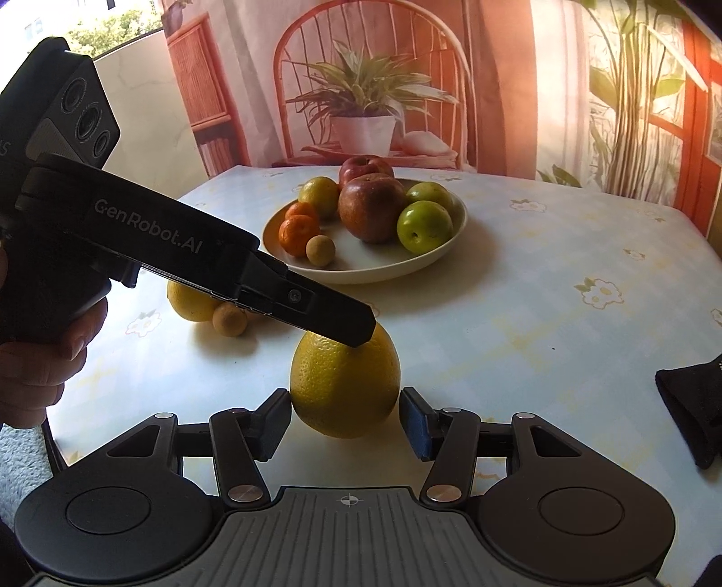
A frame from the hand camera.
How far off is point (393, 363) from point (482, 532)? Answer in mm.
92mm
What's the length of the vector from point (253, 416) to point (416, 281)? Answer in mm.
190mm
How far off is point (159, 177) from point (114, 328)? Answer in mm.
890mm
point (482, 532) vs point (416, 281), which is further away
point (416, 281)
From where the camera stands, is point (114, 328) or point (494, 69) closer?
point (114, 328)
